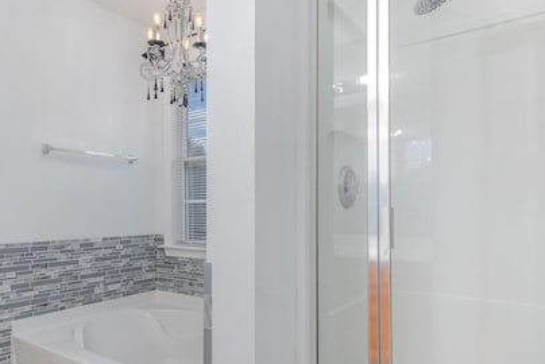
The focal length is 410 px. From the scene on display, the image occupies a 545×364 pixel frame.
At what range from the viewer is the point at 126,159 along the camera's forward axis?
2.85m

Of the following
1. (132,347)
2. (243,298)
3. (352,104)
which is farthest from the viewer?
(132,347)

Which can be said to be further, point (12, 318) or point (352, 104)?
point (12, 318)

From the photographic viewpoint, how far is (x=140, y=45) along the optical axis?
10.00 feet

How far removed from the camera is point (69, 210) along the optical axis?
2517 mm

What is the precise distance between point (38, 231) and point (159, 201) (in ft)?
3.17

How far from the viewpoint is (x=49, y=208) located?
2.40 metres

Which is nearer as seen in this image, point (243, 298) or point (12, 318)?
point (243, 298)

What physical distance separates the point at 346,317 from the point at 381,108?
74cm

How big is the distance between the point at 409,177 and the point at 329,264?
17.7 inches

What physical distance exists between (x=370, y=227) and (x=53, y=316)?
202 centimetres

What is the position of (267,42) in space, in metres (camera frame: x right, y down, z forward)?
(-0.02, -0.44, 1.34)

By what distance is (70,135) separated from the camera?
256cm

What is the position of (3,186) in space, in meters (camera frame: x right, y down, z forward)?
(-1.52, 0.03, 2.19)

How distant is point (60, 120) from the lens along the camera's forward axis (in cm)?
250

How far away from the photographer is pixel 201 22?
2.18 metres

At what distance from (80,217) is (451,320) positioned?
222cm

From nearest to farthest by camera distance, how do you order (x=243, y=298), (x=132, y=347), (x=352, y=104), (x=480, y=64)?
(x=243, y=298) → (x=352, y=104) → (x=480, y=64) → (x=132, y=347)

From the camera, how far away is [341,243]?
1.52 m

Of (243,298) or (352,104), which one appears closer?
(243,298)

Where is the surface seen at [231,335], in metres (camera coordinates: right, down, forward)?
(-0.13, 0.50, 1.29)

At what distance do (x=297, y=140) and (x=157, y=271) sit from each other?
2.04 metres

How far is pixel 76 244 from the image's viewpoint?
253 cm
